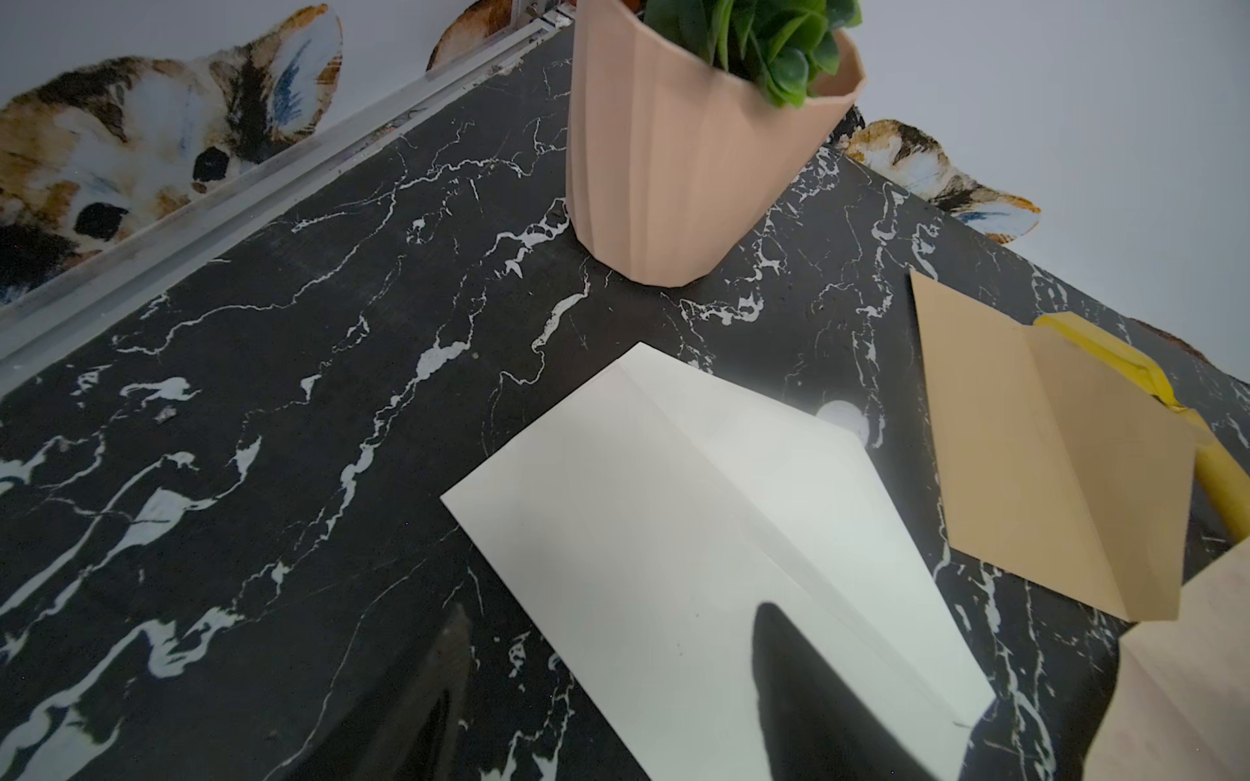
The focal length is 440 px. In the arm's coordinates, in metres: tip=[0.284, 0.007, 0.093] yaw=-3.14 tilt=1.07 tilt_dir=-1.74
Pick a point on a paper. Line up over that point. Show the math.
Paper: at (674, 502)
Where the gripper would land: (545, 651)
Gap right in the image ≈ 0.053 m
Gap up in the image ≈ 0.056 m
Image right, in the arm's axes = (cos(yaw), sin(yaw)) = (cos(-3.14), sin(-3.14)) = (-1.000, -0.002)
Image up, in the arm's axes = (-sin(yaw), cos(yaw)) = (0.002, -1.000)
Move = gap right * image right + gap up * image up = 0.053 * (-1.000, -0.002) + 0.056 * (0.002, -1.000) = (-0.053, -0.056) m
Target = tip + move = (0.284, 0.007) + (-0.053, -0.056) = (0.231, -0.049) m
Distance to move = sqrt((-0.053)^2 + (-0.056)^2) = 0.077 m
Lined up to begin with (within 0.02 m)? 0.077 >= 0.02, so no
